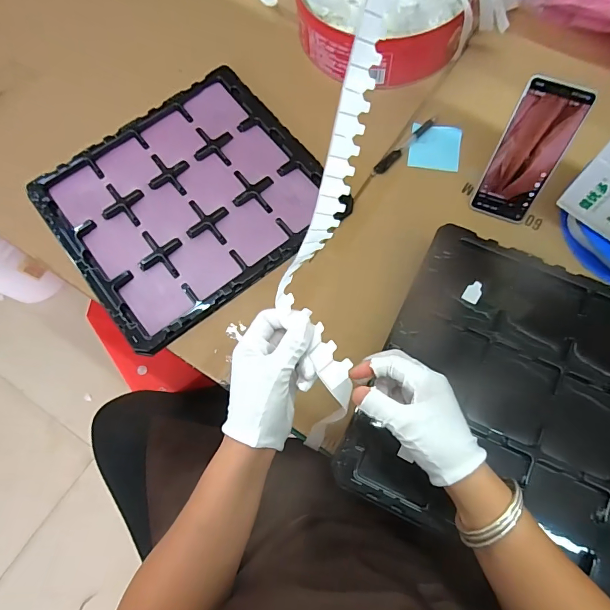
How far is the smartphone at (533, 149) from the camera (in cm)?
51.1
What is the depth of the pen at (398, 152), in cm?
60.9
